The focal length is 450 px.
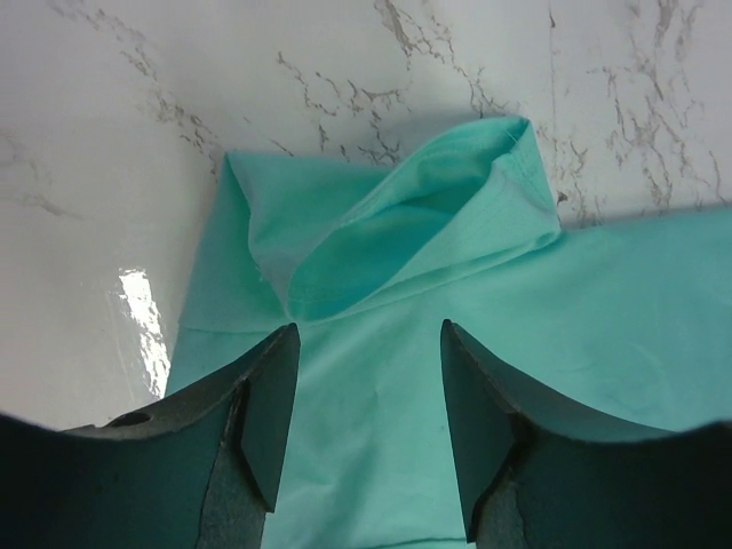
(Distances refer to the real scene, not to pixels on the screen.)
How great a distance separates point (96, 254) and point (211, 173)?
0.053 meters

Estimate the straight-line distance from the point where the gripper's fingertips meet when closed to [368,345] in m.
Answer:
0.066

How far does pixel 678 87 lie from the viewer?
0.793 feet

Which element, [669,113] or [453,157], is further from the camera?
[669,113]

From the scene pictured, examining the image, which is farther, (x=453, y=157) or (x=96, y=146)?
(x=453, y=157)

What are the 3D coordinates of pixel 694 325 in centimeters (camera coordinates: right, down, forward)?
(20.7, 3.1, 28.5)

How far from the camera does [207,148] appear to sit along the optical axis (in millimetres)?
174

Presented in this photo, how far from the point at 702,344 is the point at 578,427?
293 mm

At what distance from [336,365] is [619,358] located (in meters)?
0.177

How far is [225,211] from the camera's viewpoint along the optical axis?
180mm

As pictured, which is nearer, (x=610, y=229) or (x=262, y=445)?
(x=262, y=445)

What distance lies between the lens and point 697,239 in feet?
0.886

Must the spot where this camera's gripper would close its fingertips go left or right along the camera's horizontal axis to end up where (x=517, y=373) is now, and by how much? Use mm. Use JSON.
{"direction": "right", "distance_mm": 34}

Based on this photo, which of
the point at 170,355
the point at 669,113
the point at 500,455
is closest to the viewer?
the point at 500,455

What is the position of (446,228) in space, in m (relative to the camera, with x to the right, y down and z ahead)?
(0.030, -0.020, 0.184)

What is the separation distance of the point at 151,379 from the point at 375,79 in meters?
0.157

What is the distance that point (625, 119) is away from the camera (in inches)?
9.24

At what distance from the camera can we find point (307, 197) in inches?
7.03

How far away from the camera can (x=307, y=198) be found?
179 mm

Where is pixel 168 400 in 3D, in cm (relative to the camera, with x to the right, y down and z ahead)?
(-3.8, 2.3, 8.4)

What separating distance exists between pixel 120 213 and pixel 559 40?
8.29 inches

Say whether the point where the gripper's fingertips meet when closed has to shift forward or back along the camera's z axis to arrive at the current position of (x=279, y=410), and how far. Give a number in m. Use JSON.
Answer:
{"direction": "back", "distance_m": 0.033}

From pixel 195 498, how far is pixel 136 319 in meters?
0.135

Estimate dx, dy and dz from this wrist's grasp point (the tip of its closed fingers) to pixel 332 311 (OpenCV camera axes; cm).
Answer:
(-1.5, -0.4, 3.3)

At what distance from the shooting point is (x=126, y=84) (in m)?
0.161

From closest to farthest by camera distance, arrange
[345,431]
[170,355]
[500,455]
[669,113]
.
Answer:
1. [500,455]
2. [170,355]
3. [345,431]
4. [669,113]

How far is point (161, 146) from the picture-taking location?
169 mm
